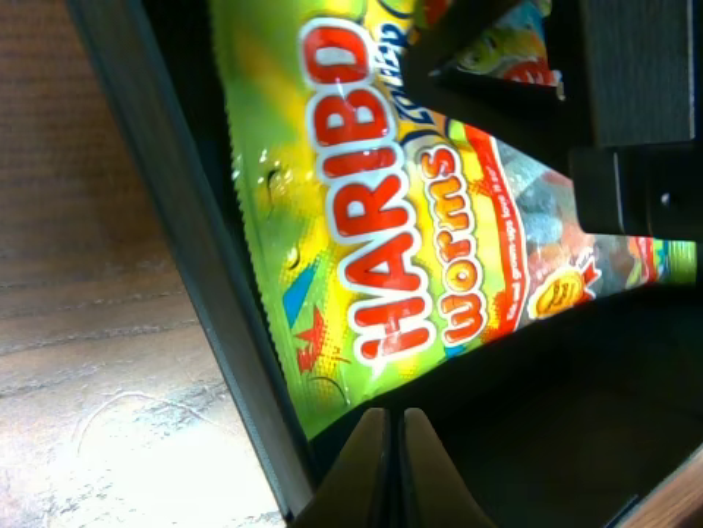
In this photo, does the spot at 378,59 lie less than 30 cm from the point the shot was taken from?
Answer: Yep
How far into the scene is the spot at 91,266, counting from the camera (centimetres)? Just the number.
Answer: 13.5
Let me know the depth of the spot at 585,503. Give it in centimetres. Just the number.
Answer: 12.0
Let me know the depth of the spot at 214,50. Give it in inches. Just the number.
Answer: 5.3
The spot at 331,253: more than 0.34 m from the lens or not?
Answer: Nope
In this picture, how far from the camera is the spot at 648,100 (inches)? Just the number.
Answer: 2.8
